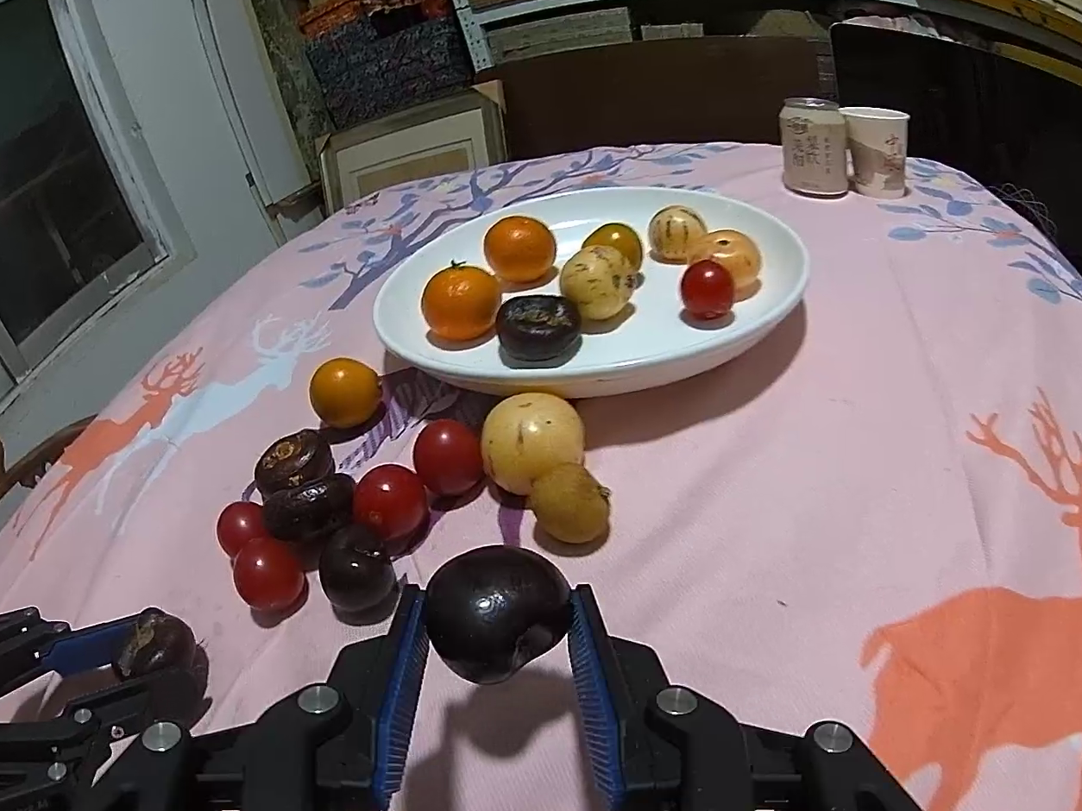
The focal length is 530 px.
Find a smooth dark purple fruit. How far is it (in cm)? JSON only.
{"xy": [497, 612], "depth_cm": 10.8}
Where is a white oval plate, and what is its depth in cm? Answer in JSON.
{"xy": [669, 371], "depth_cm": 20.4}
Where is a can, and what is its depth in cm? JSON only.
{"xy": [812, 147], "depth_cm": 35.0}
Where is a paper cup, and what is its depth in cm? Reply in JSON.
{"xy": [877, 151], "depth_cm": 32.8}
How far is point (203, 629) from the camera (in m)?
0.203
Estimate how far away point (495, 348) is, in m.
0.285
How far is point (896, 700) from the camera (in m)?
0.113
